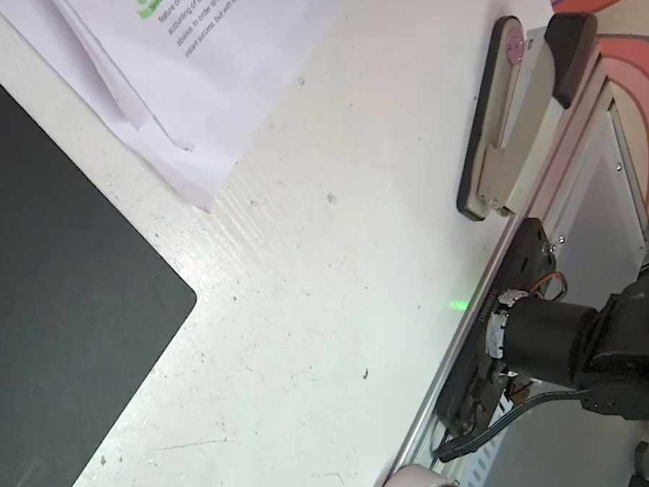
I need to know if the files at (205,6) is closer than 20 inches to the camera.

yes

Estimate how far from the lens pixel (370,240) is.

about 13.9 inches

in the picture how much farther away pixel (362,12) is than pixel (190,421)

about 3.0 inches

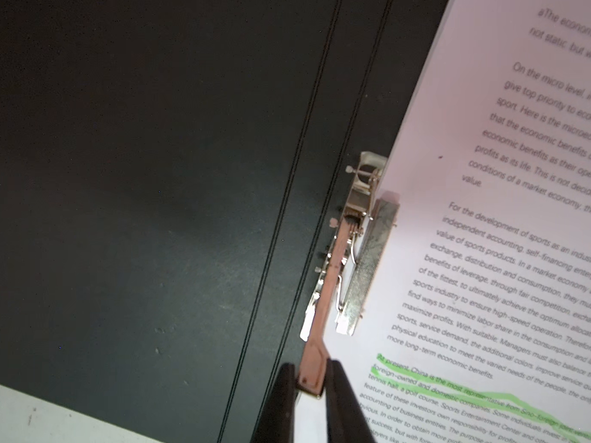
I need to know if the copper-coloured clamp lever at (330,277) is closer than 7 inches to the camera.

yes

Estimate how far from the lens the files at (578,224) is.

about 5.0 inches

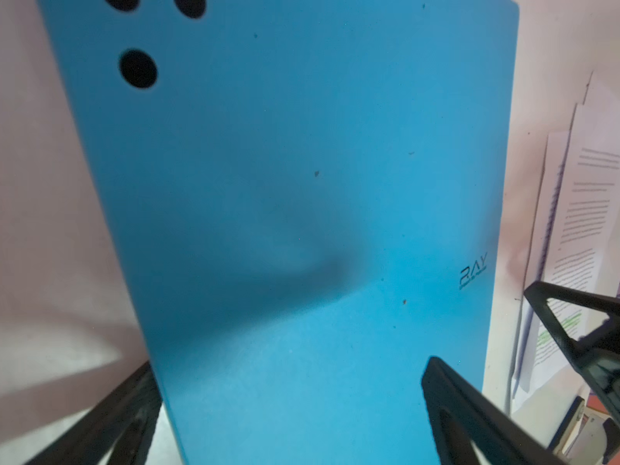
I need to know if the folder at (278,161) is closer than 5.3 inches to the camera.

yes

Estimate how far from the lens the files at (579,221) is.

about 12.6 inches

